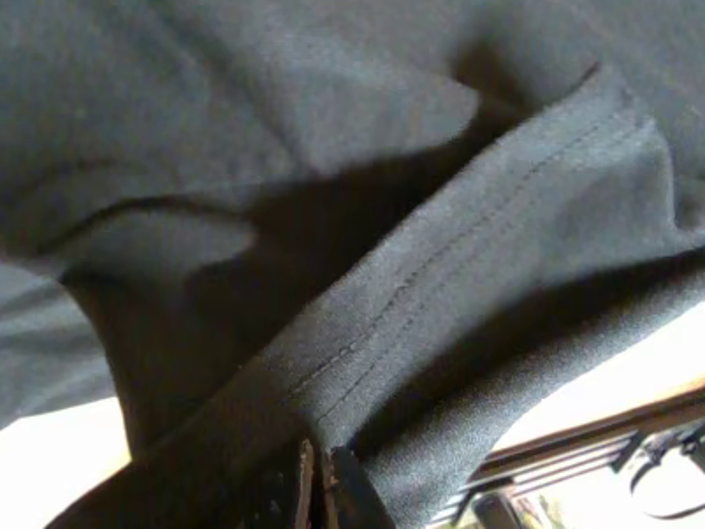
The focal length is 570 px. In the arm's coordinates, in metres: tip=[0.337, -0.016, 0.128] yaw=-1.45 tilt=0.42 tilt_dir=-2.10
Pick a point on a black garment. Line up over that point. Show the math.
Black garment: at (213, 130)
Going straight down, the gripper lands at: (185, 132)
Gap right in the image ≈ 0.010 m
Gap up in the image ≈ -0.001 m
Image right, in the arm's axes = (cos(yaw), sin(yaw)) = (cos(-1.45), sin(-1.45)) = (0.121, -0.993)
Image up, in the arm's axes = (-sin(yaw), cos(yaw)) = (0.993, 0.121)
Move = gap right × image right + gap up × image up = 0.010 × (0.121, -0.993) + (-0.001) × (0.993, 0.121) = (0.000, -0.010) m
New position = tip + move = (0.337, -0.016) + (0.000, -0.010) = (0.337, -0.026) m
Distance to move = √(0.000² + (-0.010)²) = 0.010 m
Lined up to begin with (within 0.02 m)? 0.010 < 0.02, so yes
